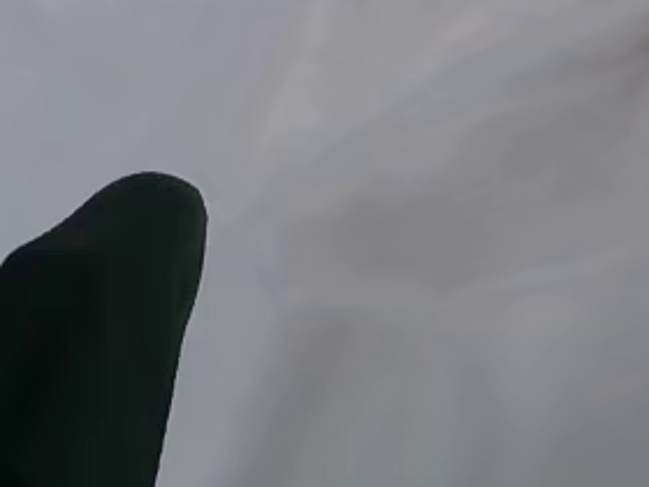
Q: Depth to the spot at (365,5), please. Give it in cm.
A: 22.4 centimeters
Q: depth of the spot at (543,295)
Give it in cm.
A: 17.4 centimeters
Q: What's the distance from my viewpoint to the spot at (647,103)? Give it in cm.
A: 18.6 centimeters
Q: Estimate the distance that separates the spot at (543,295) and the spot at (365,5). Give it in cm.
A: 9.2 centimeters
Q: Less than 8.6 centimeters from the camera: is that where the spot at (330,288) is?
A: No
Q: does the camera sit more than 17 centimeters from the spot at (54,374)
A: No
